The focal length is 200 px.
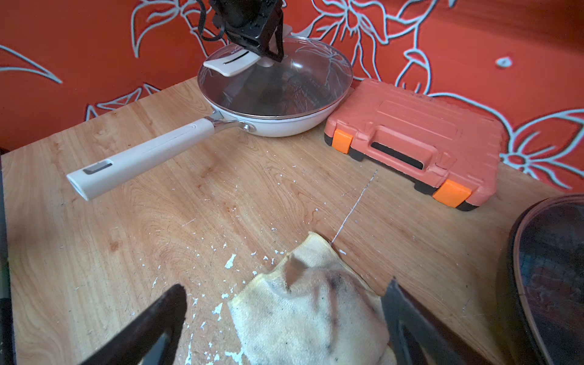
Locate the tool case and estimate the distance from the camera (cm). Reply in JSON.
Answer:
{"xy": [410, 126], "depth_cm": 36.4}

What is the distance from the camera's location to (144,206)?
339 millimetres

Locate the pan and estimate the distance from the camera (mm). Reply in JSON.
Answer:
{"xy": [277, 126], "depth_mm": 348}

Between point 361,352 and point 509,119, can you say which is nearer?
point 361,352

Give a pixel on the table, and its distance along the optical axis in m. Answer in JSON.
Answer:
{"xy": [158, 215], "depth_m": 0.329}

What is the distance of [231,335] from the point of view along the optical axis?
237mm

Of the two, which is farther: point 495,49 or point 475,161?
point 495,49

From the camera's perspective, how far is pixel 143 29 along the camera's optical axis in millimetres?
497

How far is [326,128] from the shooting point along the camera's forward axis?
39.2 cm

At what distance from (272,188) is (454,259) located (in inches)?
11.23

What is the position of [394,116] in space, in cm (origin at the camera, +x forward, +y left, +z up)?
(38.3, -20.4, 10.8)

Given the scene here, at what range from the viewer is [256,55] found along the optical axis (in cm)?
33.6

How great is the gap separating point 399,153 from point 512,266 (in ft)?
0.674

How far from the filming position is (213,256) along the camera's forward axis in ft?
0.950

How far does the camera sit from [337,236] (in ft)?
1.006

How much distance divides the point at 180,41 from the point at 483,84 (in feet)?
2.337

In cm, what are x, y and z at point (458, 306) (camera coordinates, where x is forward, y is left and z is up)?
(25.2, -21.4, -14.8)

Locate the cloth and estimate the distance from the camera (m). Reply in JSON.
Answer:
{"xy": [303, 318], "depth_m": 0.231}

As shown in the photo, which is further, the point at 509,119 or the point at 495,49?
the point at 509,119

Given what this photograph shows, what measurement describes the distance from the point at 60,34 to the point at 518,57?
2.788 ft

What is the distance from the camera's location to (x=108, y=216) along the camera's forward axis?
32.8 centimetres
